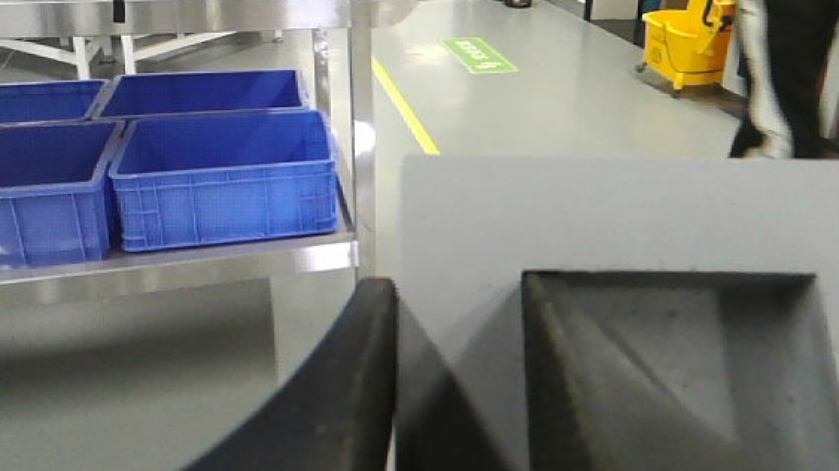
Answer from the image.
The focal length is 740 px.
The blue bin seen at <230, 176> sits 142 cm from the camera.
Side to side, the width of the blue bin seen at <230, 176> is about 40 cm.
